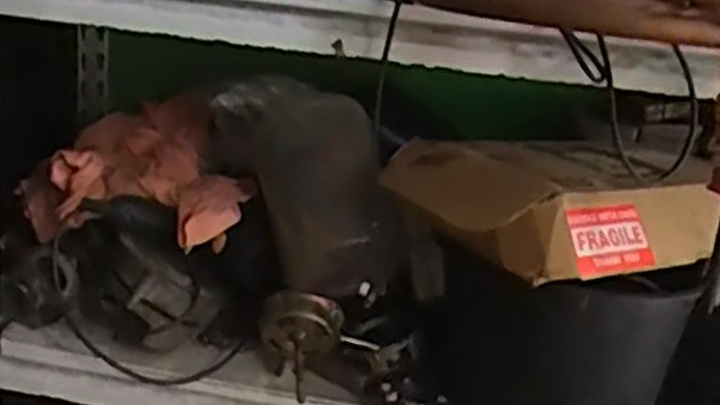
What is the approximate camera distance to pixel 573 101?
101.0 cm

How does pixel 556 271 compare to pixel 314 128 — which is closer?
pixel 556 271

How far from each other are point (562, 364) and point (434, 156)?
8.51 inches

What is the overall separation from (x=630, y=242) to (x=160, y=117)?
630mm

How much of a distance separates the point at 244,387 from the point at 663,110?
564mm

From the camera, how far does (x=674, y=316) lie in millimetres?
724

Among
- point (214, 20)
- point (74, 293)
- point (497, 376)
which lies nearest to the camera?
point (214, 20)

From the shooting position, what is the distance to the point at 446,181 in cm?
71.6

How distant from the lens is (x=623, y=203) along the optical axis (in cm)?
68.0

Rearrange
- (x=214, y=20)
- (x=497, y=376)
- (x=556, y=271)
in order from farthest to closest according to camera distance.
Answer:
(x=497, y=376) → (x=214, y=20) → (x=556, y=271)

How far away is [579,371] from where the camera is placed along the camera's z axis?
753 millimetres

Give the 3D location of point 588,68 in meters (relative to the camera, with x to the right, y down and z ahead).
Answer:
(0.182, -0.106, 0.677)

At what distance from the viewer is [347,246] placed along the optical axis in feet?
2.672

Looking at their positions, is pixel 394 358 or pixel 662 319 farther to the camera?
pixel 394 358

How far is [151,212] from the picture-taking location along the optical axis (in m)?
0.887

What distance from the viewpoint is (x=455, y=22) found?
0.686m

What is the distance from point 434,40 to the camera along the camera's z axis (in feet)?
2.307

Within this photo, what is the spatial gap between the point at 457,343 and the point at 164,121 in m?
0.483

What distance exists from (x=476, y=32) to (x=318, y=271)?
292 millimetres

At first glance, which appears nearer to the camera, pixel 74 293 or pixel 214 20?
pixel 214 20

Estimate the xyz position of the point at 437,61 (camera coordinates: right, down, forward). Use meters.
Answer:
(0.065, -0.118, 0.711)

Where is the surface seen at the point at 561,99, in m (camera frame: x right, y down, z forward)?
(0.237, -0.122, 1.005)

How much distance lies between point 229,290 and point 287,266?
0.084 m
